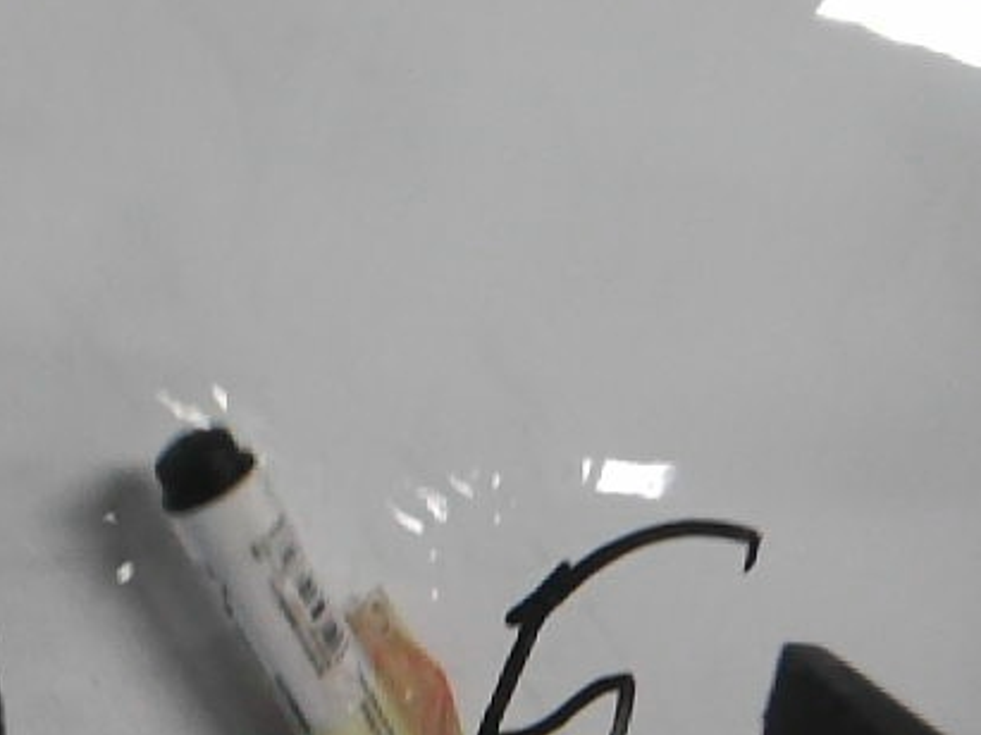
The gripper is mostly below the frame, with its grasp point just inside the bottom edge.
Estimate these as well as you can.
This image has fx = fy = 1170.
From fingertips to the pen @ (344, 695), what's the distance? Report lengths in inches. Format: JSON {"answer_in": 3.1}
